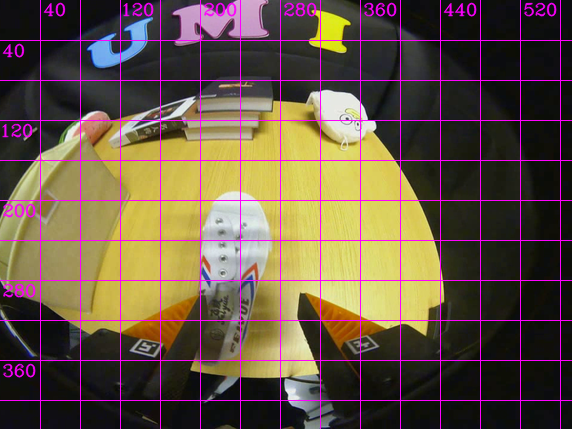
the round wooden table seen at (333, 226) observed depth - 295 mm.
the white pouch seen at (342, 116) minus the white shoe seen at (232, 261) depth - 193 mm.
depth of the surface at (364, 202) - 333 mm.
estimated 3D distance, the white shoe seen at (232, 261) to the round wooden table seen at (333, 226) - 170 mm.
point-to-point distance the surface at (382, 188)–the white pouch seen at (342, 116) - 200 mm.
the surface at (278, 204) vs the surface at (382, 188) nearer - The surface at (278, 204).
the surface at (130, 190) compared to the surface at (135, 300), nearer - The surface at (135, 300).
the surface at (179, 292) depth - 212 mm.
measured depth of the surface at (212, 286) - 168 mm.
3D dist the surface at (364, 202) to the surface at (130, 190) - 446 mm.
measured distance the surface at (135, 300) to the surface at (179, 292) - 78 mm.
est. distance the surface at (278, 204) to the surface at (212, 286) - 181 mm.
